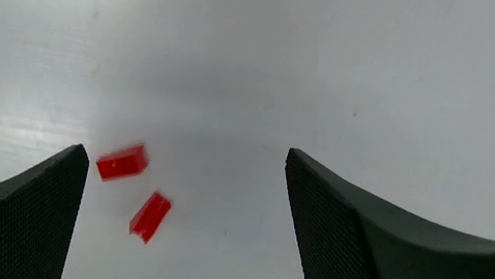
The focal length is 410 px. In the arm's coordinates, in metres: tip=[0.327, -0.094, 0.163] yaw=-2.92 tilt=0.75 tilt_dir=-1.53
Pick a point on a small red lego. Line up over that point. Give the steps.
Small red lego: at (145, 223)
Where the gripper would land: (160, 97)
Error right in the image: about -0.013 m
Error up in the image: about -0.093 m
Image right, in the arm's axes = (cos(yaw), sin(yaw)) = (cos(-2.92), sin(-2.92)) = (-0.976, -0.220)
Image up, in the arm's axes = (-sin(yaw), cos(yaw)) = (0.220, -0.976)
Move = error right * image right + error up * image up = -0.013 * (-0.976, -0.220) + (-0.093) * (0.220, -0.976) = (-0.008, 0.094) m
Target = tip + move = (0.327, -0.094) + (-0.008, 0.094) = (0.319, 0.000) m
Length of the move = sqrt((-0.008)^2 + 0.094^2) = 0.094 m
Lined up to begin with (within 0.02 m)? 0.094 >= 0.02, so no
